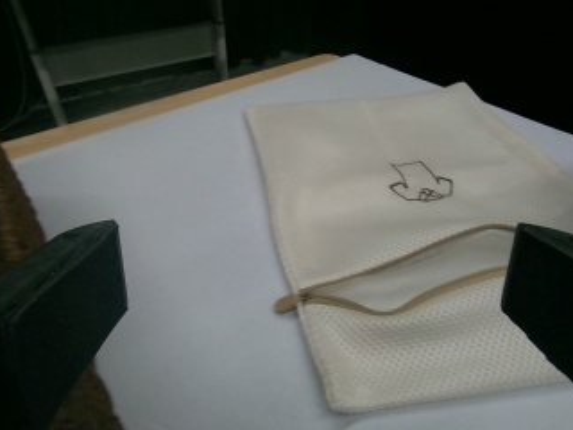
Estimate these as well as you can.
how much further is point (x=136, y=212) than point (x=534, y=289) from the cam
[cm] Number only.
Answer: 26.7
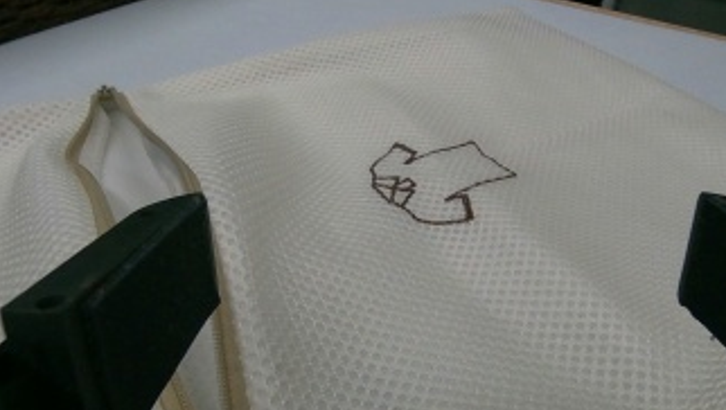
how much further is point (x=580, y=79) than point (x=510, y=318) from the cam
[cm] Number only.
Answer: 12.6
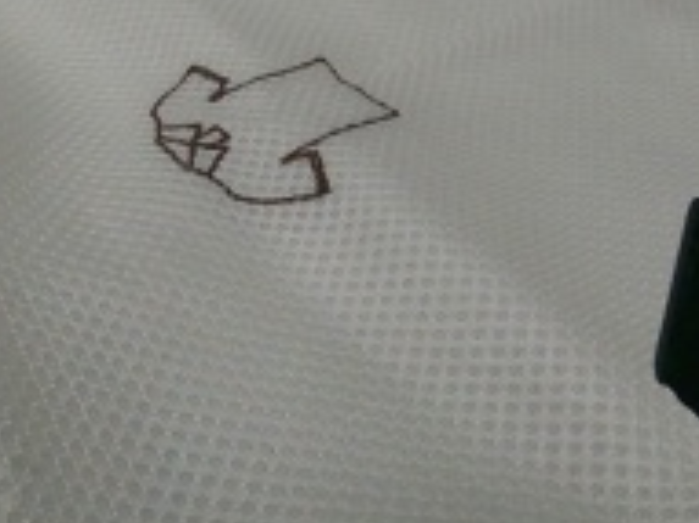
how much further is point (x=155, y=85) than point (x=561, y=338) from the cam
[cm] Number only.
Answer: 3.6
